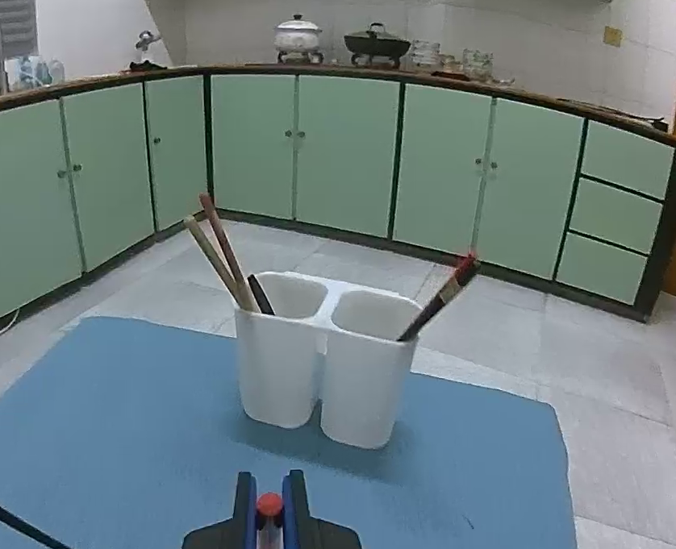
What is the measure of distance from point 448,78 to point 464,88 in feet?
0.244

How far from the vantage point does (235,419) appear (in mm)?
435

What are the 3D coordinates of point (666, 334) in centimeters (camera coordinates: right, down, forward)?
(141.2, 18.5, 176.4)

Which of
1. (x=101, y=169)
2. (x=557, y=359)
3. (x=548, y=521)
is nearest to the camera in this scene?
(x=548, y=521)

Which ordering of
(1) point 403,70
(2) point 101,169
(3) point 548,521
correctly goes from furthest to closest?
(1) point 403,70
(2) point 101,169
(3) point 548,521

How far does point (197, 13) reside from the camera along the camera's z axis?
8.607ft

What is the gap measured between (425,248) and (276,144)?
0.809m

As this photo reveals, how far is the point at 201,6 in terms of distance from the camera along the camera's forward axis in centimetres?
259.6

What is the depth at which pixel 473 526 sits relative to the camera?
13.63 inches

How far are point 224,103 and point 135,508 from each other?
2165 millimetres

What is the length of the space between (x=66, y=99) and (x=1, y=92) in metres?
0.421

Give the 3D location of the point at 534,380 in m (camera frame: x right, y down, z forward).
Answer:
(0.604, 0.299, 1.400)

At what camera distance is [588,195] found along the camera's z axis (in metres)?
1.757

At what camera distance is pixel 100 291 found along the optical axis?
1.697m

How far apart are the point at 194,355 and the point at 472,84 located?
1.662 metres

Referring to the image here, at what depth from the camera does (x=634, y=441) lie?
1.173 m

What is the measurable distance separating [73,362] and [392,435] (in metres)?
0.357

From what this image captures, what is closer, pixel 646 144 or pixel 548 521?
pixel 548 521

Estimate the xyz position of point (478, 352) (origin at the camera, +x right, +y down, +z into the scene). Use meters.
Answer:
(0.447, 0.233, 1.508)

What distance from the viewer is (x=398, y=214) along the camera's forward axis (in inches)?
83.54

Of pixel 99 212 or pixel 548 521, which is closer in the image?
pixel 548 521

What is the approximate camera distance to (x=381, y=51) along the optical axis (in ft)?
6.817
